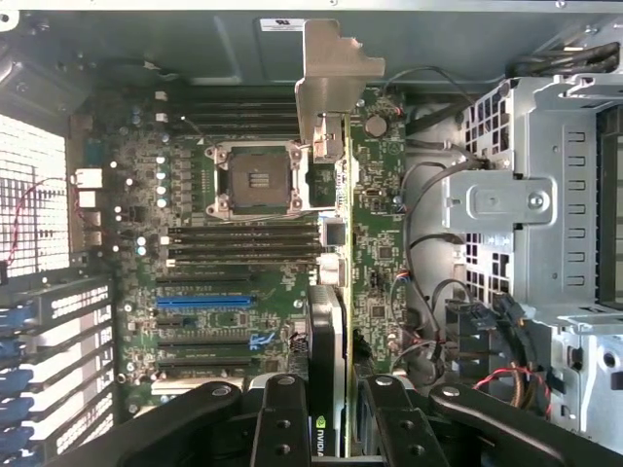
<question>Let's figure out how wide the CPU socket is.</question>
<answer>about 8.6 centimetres</answer>
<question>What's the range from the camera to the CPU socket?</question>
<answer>about 36.9 centimetres</answer>
